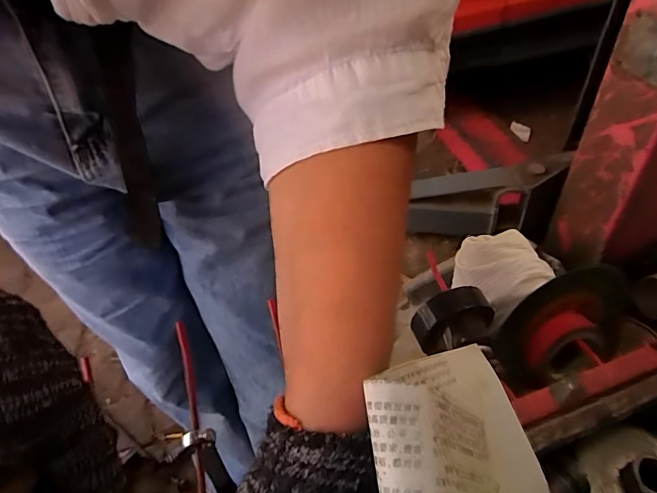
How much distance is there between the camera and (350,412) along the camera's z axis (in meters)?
0.16

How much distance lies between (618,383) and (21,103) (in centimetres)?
45.8

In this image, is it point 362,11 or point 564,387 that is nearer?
point 362,11

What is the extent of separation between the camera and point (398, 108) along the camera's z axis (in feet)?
0.68

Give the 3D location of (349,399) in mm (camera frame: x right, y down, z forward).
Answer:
(7, 54, 165)

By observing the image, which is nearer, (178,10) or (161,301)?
(178,10)

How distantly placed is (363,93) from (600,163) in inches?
37.05

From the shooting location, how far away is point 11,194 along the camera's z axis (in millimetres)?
433

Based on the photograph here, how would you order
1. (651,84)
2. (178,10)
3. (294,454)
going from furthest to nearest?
1. (651,84)
2. (178,10)
3. (294,454)

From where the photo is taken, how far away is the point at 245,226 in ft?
1.58

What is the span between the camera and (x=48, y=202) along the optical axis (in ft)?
1.45

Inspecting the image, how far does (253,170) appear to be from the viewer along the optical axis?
469mm

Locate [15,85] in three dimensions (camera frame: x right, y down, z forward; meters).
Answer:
(-0.229, -0.118, 0.360)

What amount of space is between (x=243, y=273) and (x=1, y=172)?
0.756 feet

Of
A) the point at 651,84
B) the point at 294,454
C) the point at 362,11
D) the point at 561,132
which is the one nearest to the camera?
the point at 294,454

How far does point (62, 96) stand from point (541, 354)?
15.56 inches

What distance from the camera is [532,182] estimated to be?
1151mm

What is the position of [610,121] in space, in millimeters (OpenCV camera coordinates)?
(568, -252, 911)

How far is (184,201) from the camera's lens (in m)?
0.47

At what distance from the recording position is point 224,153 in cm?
45.1

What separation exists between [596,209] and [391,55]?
951 mm

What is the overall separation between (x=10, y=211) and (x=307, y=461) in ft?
1.37

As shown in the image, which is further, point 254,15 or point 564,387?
point 564,387
